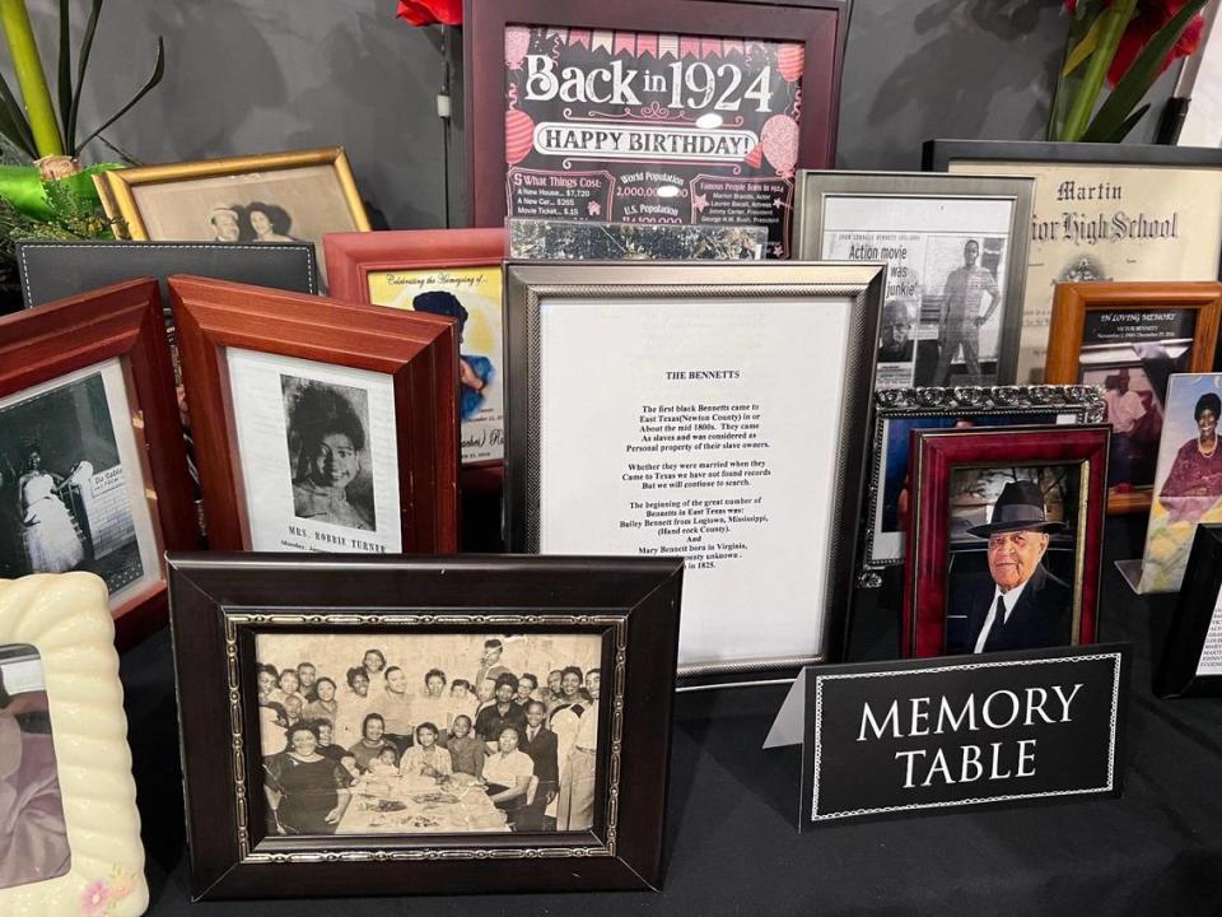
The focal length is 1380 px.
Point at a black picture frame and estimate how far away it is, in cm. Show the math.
Pixel: (419, 606)
Opposite edges: (178, 713), (667, 713)
Size in pixels = 667 - 178 = 489 px
Real size ≈ 24.4 cm
Depth = focal length * real size / size in pixels = 1380 * 24.4 / 489 = 68.9 cm
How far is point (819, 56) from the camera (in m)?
1.035
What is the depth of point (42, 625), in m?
0.649
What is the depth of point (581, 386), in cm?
78.4
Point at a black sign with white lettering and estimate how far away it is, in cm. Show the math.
Pixel: (962, 731)
Opposite edges: (805, 752), (1125, 711)
Size in pixels = sqrt((1125 - 805)^2 + (752 - 711)^2) = 323 px
Real size ≈ 17.9 cm
Depth = focal length * real size / size in pixels = 1380 * 17.9 / 323 = 76.5 cm
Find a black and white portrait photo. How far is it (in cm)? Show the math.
Pixel: (428, 732)
Opposite edges: (260, 732), (596, 732)
Size in pixels = 596 - 260 = 336 px
Real size ≈ 16.9 cm
Depth = focal length * real size / size in pixels = 1380 * 16.9 / 336 = 69.4 cm
